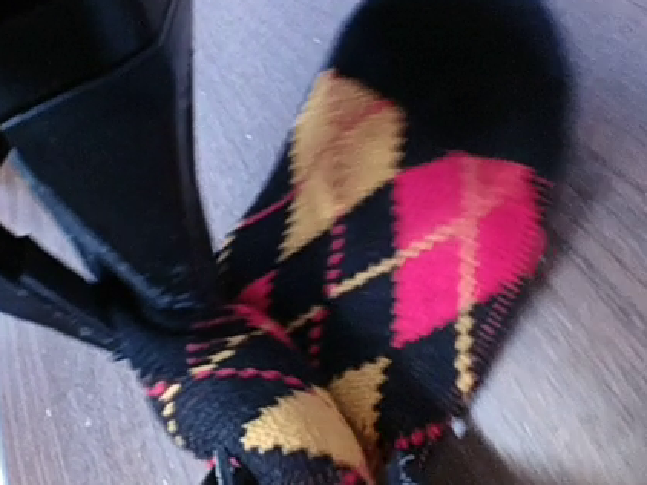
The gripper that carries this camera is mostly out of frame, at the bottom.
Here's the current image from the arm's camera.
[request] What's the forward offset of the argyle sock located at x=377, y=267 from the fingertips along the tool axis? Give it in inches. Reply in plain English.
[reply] The gripper's remaining advance to be level with the argyle sock located at x=377, y=267 is 1.2 in.
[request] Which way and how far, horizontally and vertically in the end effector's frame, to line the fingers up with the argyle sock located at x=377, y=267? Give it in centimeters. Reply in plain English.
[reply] The sideways and vertical offset from the gripper's axis to the argyle sock located at x=377, y=267 is 1.1 cm right and 3.1 cm up.
